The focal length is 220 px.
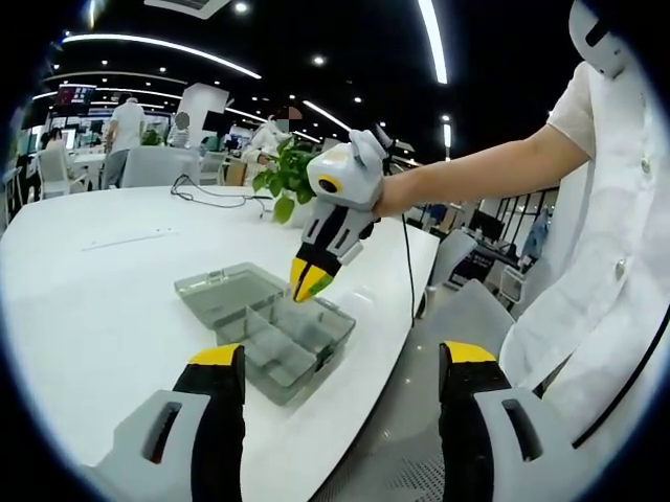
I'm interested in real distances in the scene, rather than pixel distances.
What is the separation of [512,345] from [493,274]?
2.93 metres

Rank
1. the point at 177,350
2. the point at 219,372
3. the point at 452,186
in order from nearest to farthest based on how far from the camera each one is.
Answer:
the point at 219,372
the point at 177,350
the point at 452,186

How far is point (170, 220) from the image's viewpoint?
0.51 meters

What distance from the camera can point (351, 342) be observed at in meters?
0.33

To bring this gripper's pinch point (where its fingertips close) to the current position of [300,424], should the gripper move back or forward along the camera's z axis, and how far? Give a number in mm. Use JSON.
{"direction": "forward", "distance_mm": 60}

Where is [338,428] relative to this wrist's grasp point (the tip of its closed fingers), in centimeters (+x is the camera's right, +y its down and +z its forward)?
(-0.4, 13.5, 6.6)

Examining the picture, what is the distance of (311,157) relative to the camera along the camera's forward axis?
72.4 cm

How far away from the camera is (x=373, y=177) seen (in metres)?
0.22

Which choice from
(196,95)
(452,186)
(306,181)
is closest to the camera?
(452,186)

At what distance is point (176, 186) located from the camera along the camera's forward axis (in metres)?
0.80

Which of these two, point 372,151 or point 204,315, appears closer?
point 372,151

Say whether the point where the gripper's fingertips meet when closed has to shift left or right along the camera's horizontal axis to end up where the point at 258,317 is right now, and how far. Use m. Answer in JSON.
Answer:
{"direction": "left", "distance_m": 0.102}

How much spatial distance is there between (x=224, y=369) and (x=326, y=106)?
19.100 ft

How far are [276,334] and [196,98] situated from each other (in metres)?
6.21

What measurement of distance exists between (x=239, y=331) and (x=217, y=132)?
4181mm

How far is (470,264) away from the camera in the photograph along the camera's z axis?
2.66 metres

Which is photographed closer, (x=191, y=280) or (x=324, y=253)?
(x=324, y=253)

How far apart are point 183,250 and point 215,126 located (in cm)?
382.8

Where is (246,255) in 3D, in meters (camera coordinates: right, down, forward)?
(-0.217, 0.013, 0.487)

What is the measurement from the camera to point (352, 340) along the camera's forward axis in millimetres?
333

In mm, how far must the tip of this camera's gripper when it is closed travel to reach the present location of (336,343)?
152

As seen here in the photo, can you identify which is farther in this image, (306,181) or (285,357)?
(306,181)

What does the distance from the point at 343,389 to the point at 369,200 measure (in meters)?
0.23

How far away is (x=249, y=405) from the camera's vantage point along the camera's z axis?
0.18m

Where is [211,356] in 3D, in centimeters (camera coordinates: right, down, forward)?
(-6.0, 5.0, 8.3)

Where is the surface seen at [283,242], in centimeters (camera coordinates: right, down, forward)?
(-16.4, -2.3, 63.3)

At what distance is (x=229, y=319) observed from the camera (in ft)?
0.79
